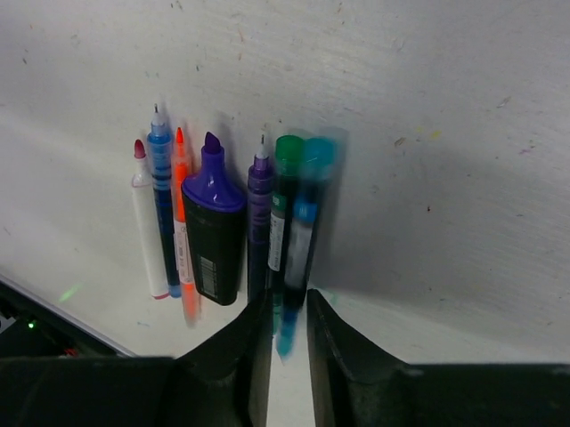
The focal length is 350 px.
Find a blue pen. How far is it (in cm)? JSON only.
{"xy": [315, 173], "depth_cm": 11.5}
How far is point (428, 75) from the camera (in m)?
0.087
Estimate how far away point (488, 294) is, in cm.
12.0
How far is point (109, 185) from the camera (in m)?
0.183
